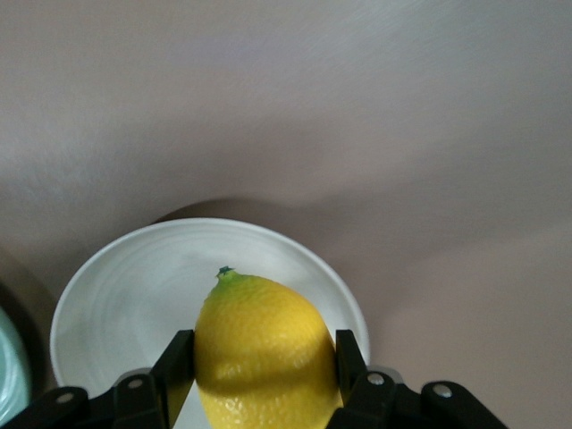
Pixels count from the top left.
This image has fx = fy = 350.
> the depth at the lemon at (266, 349)? Measure in millimeters.
130
> What is the distance between the camera and point (203, 183)? Measure in millimeters.
213
> how far is it the lemon at (266, 349) to point (475, 356)
Measure in millimeters.
203
